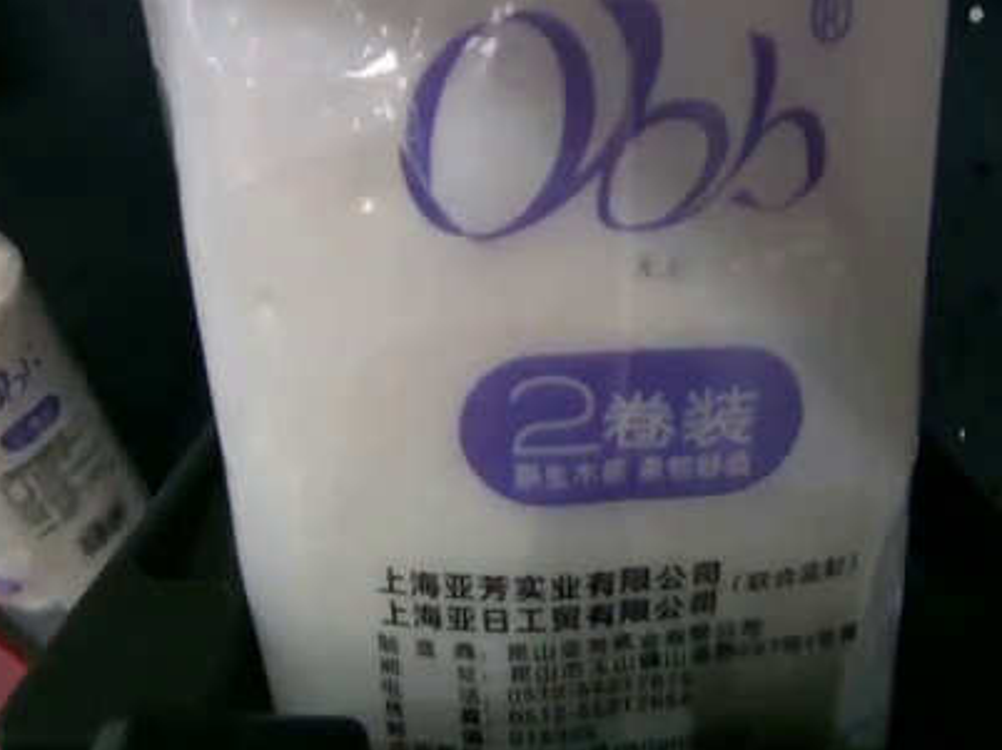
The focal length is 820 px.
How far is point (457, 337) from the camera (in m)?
0.067
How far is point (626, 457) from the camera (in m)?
0.070
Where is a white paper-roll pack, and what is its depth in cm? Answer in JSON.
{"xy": [554, 133], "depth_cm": 6.3}
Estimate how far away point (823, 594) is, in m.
0.076
